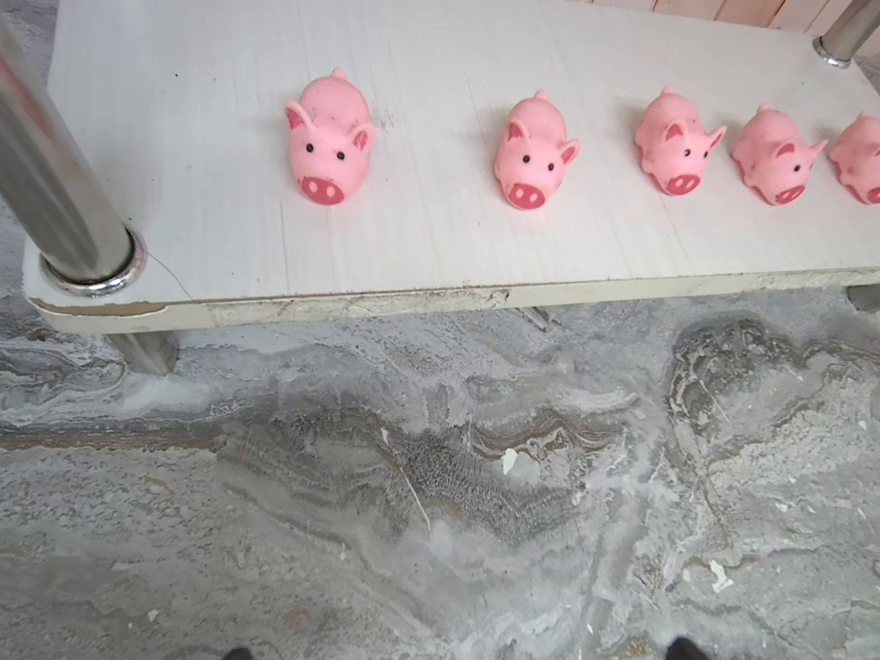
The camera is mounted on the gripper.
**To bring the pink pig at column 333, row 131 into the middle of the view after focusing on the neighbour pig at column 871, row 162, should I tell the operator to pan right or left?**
Left.

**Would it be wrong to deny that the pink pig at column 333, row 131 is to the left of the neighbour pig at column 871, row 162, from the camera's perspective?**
Yes.

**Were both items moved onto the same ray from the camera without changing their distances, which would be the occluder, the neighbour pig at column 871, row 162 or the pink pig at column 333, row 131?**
The pink pig.

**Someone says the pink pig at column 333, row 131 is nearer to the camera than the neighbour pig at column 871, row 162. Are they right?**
Yes.

